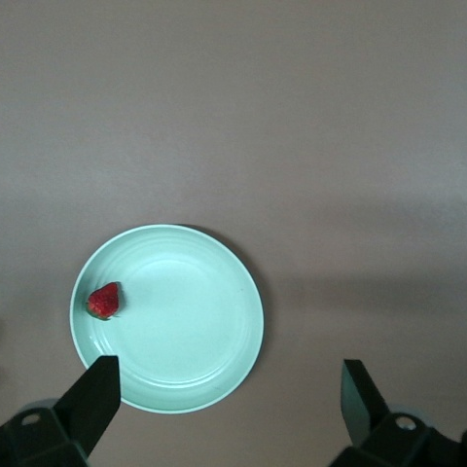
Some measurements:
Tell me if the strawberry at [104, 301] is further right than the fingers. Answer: no
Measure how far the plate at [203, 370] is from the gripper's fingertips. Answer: It measures 0.257 metres.
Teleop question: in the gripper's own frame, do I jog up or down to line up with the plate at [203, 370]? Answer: In the end effector's frame, the vertical direction toward the plate at [203, 370] is down.
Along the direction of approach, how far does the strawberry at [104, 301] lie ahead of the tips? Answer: I'd say 0.214 metres.
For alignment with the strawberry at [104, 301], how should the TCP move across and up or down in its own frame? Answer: It's 0.142 metres to the left and 0.021 metres down in the gripper's frame.
